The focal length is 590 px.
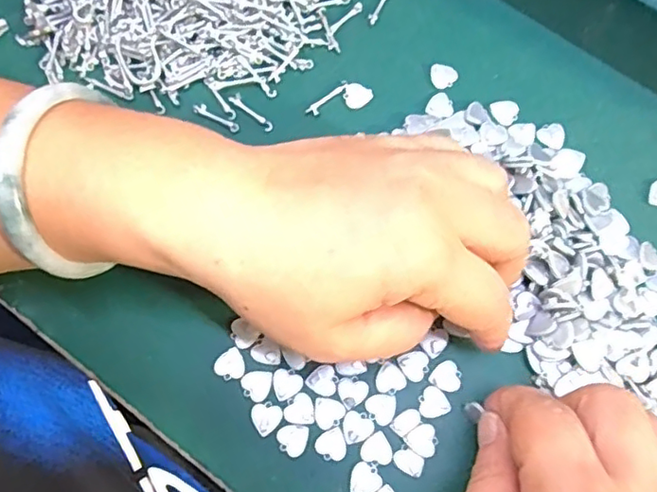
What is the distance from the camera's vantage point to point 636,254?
0.815ft

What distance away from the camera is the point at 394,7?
28.7 cm

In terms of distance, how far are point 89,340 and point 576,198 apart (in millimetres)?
213

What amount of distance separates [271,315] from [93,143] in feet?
0.259

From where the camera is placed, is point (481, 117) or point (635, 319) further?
point (481, 117)

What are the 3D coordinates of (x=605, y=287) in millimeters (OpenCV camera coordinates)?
(112, 17, 238)

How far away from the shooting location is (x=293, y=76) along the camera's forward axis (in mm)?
275

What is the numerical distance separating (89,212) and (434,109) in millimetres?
159

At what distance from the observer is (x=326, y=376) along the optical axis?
0.238 meters

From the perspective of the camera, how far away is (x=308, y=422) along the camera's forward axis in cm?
23.3

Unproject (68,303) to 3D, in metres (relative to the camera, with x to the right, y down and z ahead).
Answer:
(-0.110, 0.024, 0.249)

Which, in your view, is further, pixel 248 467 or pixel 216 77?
pixel 216 77

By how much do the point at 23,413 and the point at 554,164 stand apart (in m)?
0.222

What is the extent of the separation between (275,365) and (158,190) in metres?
0.093

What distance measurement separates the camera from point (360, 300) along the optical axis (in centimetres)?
17.9

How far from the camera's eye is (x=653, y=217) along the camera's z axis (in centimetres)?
25.6

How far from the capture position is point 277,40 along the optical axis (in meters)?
0.276

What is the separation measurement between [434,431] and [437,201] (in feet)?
0.332

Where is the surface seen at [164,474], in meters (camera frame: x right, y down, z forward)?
(-0.058, 0.081, 0.210)

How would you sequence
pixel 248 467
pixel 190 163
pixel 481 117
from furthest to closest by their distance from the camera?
pixel 481 117
pixel 248 467
pixel 190 163

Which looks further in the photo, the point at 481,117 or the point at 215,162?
the point at 481,117

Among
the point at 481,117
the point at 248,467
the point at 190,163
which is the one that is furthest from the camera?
the point at 481,117

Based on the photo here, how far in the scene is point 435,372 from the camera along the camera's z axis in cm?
23.8
